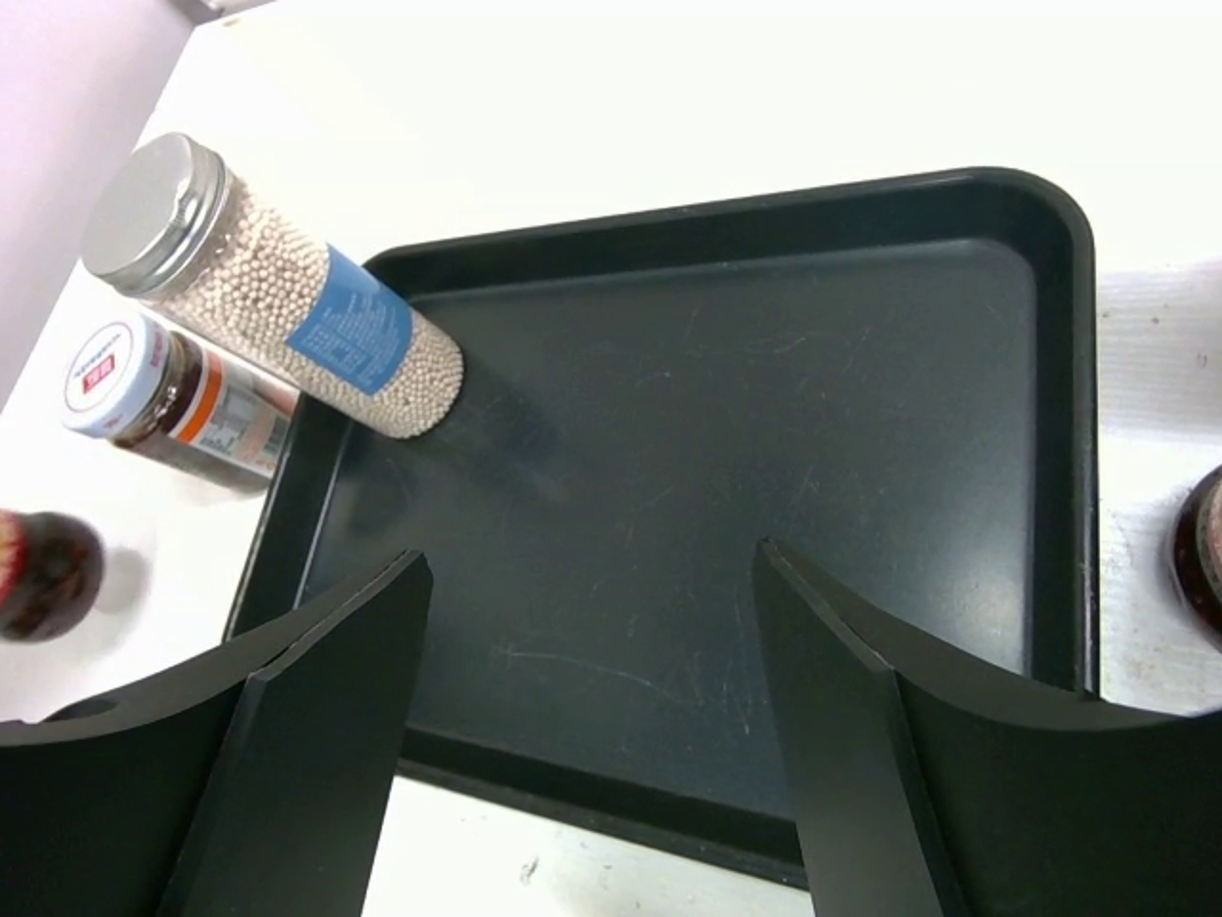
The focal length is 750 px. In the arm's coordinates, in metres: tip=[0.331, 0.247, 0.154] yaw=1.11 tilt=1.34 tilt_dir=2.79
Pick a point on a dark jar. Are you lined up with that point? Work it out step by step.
Dark jar: at (48, 549)
Where the gripper would land if it went straight down: (771, 670)
Error right in the image ≈ -0.322 m
Error up in the image ≈ 0.072 m
Image right, in the arm's axes = (cos(yaw), sin(yaw)) = (cos(1.11), sin(1.11)) = (0.445, 0.896)
Image up, in the arm's axes = (-sin(yaw), cos(yaw)) = (-0.896, 0.445)
Move = error right · image right + error up · image up = -0.322 · (0.445, 0.896) + 0.072 · (-0.896, 0.445) = (-0.208, -0.256) m
Target = tip + move = (0.331, 0.247) + (-0.208, -0.256) = (0.123, -0.009) m
Distance to move = √((-0.208)² + (-0.256)²) = 0.330 m
Lined up (within 0.02 m)? 0.330 ≥ 0.02, so no
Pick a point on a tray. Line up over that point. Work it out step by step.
Tray: at (846, 371)
Where the gripper would land if it went straight down: (771, 670)
Error right in the image ≈ 0.041 m
Error up in the image ≈ 0.106 m
Image right, in the arm's axes = (cos(yaw), sin(yaw)) = (cos(1.11), sin(1.11)) = (0.445, 0.896)
Image up, in the arm's axes = (-sin(yaw), cos(yaw)) = (-0.896, 0.445)
Move = error right · image right + error up · image up = 0.041 · (0.445, 0.896) + 0.106 · (-0.896, 0.445) = (-0.077, 0.084) m
Target = tip + move = (0.331, 0.247) + (-0.077, 0.084) = (0.254, 0.331) m
Distance to move = √((-0.077)² + 0.084²) = 0.114 m
Lined up before moving (within 0.02 m)? 0.114 ≥ 0.02, so no
